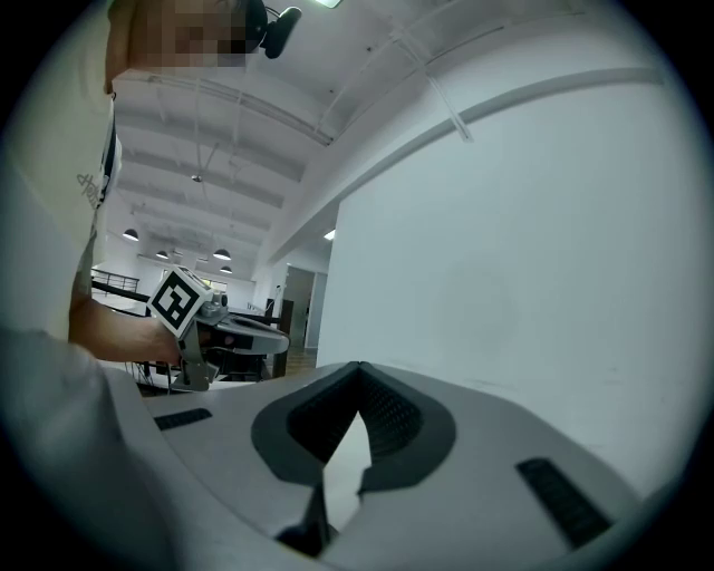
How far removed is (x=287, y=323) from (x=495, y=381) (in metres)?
2.150

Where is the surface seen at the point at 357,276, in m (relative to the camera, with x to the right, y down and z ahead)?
(0.003, -0.042, 0.912)

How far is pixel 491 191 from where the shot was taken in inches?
17.02

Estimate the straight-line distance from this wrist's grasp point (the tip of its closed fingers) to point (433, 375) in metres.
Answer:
0.518

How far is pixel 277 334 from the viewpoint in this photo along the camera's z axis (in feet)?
0.732

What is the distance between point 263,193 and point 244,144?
4.754 ft

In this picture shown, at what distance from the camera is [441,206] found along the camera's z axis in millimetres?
583

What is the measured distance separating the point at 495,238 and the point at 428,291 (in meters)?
0.280

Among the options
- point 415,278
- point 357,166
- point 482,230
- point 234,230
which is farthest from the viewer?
point 234,230

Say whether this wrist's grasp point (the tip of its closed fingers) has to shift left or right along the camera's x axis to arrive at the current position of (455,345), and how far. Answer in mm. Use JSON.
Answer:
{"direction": "right", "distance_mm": 309}

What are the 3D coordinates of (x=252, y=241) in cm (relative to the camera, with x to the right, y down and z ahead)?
(-358.3, -145.4, 515.3)

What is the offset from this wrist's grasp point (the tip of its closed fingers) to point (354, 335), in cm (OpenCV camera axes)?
(-0.8, 20.9, 72.9)

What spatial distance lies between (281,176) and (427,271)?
351.3 centimetres

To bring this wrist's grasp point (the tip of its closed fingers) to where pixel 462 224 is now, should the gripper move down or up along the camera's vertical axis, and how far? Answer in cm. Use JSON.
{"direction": "up", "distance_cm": 25.6}

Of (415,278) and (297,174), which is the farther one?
(297,174)

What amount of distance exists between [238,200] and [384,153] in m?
4.298

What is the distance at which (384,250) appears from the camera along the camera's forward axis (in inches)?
31.08

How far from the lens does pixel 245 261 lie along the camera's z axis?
5049 millimetres

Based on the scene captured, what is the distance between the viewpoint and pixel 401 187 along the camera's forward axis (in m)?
0.781

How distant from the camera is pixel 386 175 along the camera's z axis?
89.3 centimetres

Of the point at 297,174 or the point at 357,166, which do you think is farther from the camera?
the point at 297,174

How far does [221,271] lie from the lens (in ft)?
15.583

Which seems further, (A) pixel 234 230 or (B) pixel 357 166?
(A) pixel 234 230

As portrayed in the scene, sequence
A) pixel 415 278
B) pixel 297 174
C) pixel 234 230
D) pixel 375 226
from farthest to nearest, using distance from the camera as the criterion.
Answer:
pixel 234 230 > pixel 297 174 > pixel 375 226 > pixel 415 278

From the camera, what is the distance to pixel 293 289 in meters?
4.533

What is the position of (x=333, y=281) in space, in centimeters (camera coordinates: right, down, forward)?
(-16.0, -1.4, 110.7)

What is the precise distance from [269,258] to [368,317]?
331.1 cm
